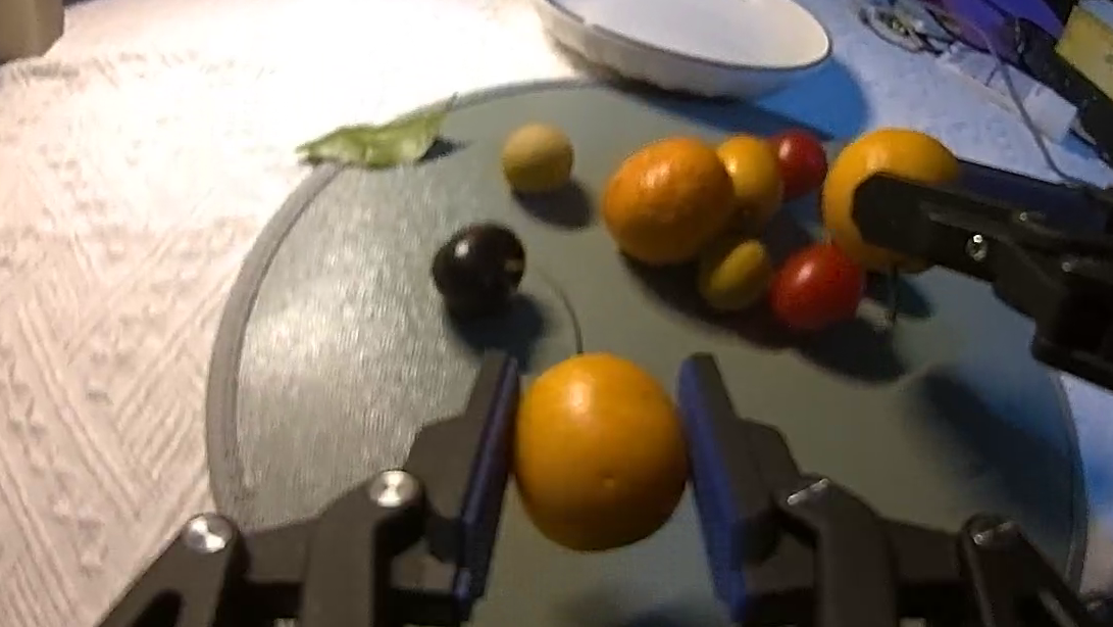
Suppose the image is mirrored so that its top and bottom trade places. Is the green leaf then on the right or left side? Left
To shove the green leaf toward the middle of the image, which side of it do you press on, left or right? Left
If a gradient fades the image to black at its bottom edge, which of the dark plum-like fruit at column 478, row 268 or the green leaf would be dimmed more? The dark plum-like fruit
